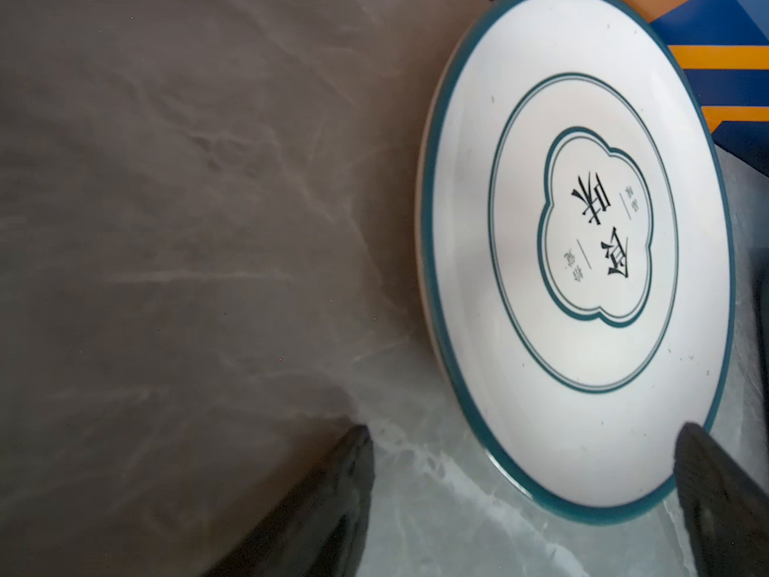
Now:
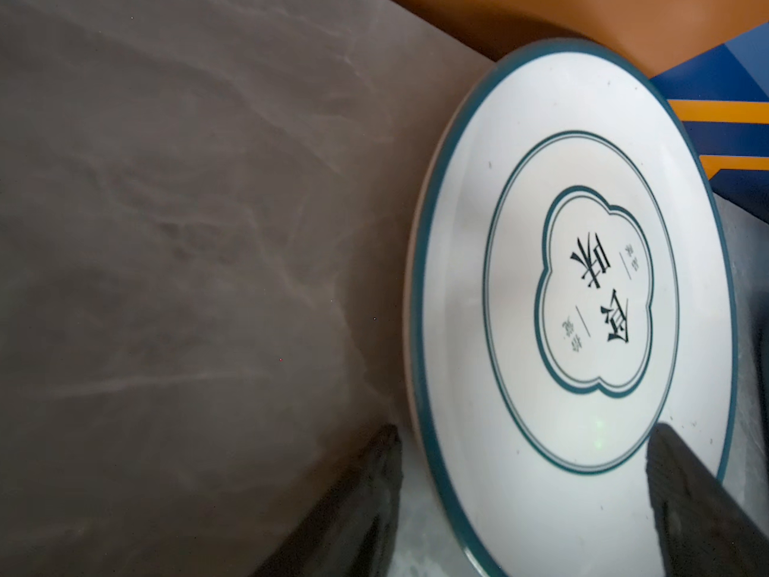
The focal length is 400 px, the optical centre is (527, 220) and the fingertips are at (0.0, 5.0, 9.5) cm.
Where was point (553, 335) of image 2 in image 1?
[555, 264]
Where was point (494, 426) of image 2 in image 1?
[502, 340]
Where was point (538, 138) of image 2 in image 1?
[539, 77]
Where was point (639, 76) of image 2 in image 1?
[638, 20]
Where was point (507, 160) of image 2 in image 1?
[509, 97]
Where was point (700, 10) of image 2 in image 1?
out of view
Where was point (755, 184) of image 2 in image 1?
[757, 137]
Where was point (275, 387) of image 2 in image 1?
[302, 291]
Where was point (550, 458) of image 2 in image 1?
[555, 375]
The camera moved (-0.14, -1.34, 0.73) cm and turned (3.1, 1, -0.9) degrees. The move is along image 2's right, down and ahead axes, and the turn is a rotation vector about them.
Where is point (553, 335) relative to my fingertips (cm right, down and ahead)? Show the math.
Match in image 1: (555, 264)
Lens distortion: small, but non-square pixels can throw off triangulation
Depth ≈ 13.4 cm
Right of the camera ≈ 0.9 cm
Down from the camera ≈ 3.6 cm
Offset = (right, down, depth) - fingertips = (0.9, 3.6, 13.4) - (0.0, 5.0, 9.5) = (0.9, -1.4, 3.9) cm
Would the fingertips close on that exact spot? no
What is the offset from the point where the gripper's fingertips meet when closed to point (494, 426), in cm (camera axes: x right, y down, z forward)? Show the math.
Match in image 1: (502, 340)
Lens distortion: small
Corrected for the turn = (502, 340) rotated by (-3.1, -1, 0.9) degrees = (492, 364)
Parallax in y = 364 - 426 = -62 px
Pixels from centre = 364 - 220 = 144 px
Depth = (focal length × move down - pixels from centre × move ahead) / parallax = (400 × (-1.34) - 144 × 0.73) / (-62) = (-536 - 105.12) / (-62) = -641.12 / (-62) = 10.3 cm
Right of the camera ≈ -0.9 cm
Down from the camera ≈ 5.0 cm
Offset = (right, down, depth) - fingertips = (-0.9, 5.0, 10.3) - (0.0, 5.0, 9.5) = (-0.9, 0.0, 0.8) cm
Would the fingertips close on that exact spot? maybe
